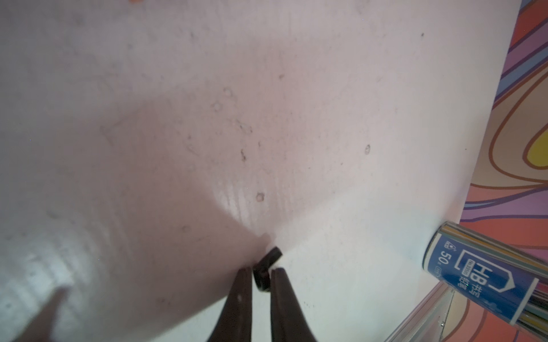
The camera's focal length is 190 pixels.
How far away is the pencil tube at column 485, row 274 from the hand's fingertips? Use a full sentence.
The pencil tube at column 485, row 274 sits 239mm from the gripper's fingertips.
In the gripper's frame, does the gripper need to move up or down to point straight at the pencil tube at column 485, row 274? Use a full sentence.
For pointing at the pencil tube at column 485, row 274, the required vertical shift in gripper coordinates is down.
